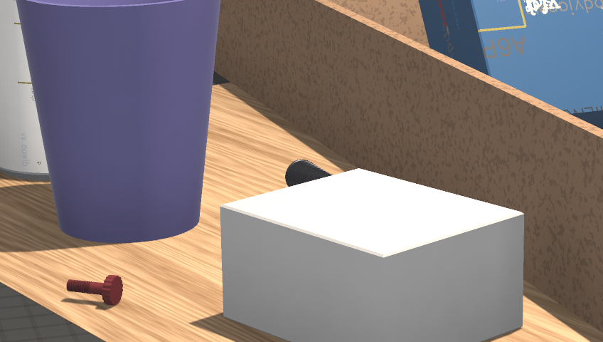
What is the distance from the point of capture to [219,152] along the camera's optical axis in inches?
38.69

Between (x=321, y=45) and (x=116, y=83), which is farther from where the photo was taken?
(x=321, y=45)

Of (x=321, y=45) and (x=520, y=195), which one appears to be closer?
(x=520, y=195)

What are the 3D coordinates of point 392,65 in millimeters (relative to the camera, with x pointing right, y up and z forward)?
(43, 49, 890)

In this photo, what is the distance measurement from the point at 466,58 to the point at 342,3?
29.2 centimetres

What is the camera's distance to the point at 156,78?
81.2cm

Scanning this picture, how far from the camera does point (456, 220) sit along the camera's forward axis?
2.306 feet

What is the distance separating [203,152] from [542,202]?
0.562 feet

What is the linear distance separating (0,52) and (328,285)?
299 millimetres

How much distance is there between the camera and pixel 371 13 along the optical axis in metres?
1.209

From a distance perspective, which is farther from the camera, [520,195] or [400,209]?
[520,195]

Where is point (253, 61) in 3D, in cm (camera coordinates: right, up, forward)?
(-2.8, 6.3, 109.3)

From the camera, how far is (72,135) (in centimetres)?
82.3

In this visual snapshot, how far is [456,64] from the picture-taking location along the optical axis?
82.7 centimetres

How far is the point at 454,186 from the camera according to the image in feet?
2.746

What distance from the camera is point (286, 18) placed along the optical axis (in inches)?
40.49

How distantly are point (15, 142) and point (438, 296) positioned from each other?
1.035ft

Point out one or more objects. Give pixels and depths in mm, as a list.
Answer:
- box [372, 262]: 670 mm
